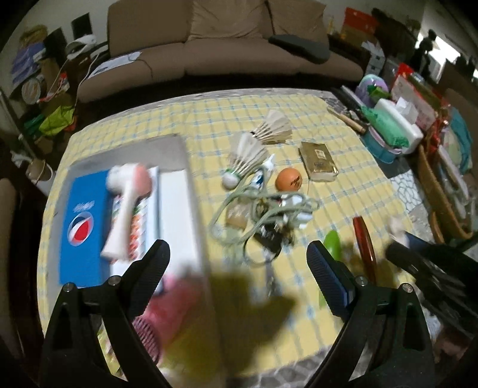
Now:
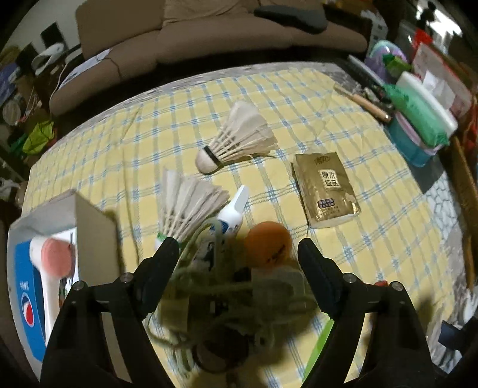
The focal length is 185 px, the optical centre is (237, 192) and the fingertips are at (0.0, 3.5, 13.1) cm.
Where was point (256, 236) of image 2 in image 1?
[285, 172]
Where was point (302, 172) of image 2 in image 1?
[305, 150]
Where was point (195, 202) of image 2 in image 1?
[254, 152]
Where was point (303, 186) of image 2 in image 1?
[306, 157]
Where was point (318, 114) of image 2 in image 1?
[314, 125]
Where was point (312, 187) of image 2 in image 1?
[311, 157]
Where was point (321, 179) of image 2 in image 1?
[315, 153]
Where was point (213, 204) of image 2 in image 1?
[262, 156]
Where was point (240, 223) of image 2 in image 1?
[272, 171]
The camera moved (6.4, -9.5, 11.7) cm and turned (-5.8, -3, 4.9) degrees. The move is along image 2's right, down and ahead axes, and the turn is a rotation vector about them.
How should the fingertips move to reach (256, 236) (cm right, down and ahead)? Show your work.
In image 1: (285, 172)
Lens distortion: small
With the camera's turn undone = (285, 172) rotated by (5.8, 3, -4.9) degrees = (294, 148)
Parallax in y = 148 - 236 = -88 px
Pixels from centre = 148 - 192 = -44 px
Depth = (focal length * move down - pixels from centre * move ahead) / parallax = (185 * (-9.5) - (-44) * 11.7) / (-88) = (-1757.5 - (-514.8)) / (-88) = -1242.7 / (-88) = 14.1 cm
Right of the camera: about 1.5 cm
Down from the camera: about 3.5 cm
Offset = (right, down, depth) - fingertips = (1.5, 3.5, 14.1) - (0.0, 3.5, 13.1) = (1.5, 0.0, 1.0) cm
Between the fingers? maybe
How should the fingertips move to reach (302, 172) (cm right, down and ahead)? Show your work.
In image 1: (305, 150)
Lens distortion: too large to triangulate
Estimated depth: about 16.8 cm
Right of the camera: about 6.2 cm
Down from the camera: about -1.9 cm
Offset = (right, down, depth) - fingertips = (6.2, -1.9, 16.8) - (0.0, 3.5, 13.1) = (6.2, -5.4, 3.7) cm
Between the fingers? no
